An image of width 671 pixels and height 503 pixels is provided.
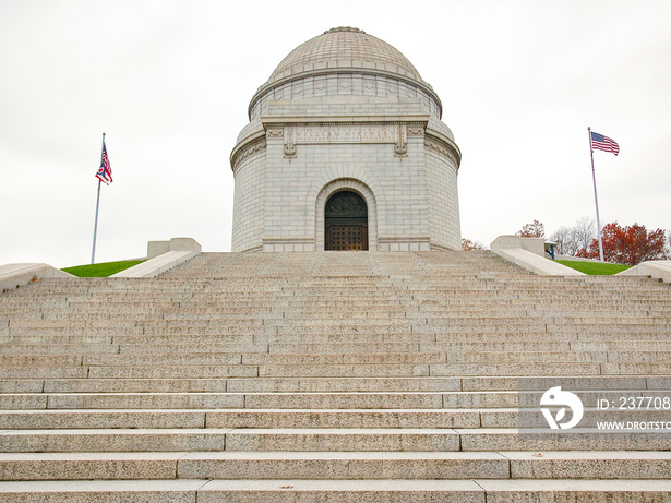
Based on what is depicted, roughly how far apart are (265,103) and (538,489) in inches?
1259

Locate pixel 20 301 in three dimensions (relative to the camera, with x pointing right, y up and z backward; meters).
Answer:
(-6.44, -1.02, -10.46)

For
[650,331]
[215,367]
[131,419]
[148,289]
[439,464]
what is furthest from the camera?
[148,289]

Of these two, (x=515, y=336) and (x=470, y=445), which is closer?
(x=470, y=445)

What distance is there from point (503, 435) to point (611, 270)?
56.0 feet

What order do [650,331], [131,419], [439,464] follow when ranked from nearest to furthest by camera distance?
[439,464]
[131,419]
[650,331]

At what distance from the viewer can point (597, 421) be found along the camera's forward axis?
16.4 feet

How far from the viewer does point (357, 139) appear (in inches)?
944

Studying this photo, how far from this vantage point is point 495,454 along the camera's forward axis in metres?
4.41

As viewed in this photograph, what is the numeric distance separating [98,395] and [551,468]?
4708mm

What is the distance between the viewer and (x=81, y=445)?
4.76 meters

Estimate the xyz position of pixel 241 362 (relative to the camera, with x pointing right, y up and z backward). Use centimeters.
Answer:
(-128, -152, -691)

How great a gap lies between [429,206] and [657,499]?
25.0 metres

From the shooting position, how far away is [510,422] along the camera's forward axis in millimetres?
4989

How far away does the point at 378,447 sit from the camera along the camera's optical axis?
4591 mm

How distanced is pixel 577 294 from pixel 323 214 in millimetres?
14567

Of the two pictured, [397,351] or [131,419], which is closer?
[131,419]

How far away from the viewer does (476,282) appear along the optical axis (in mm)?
11560

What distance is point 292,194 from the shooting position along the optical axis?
23.6 meters

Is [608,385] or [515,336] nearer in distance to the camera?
[608,385]

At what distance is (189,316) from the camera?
357 inches

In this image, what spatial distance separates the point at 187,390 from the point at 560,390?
14.2ft

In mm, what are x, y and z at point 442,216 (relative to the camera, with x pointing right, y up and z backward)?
(6163, 2014, -28924)
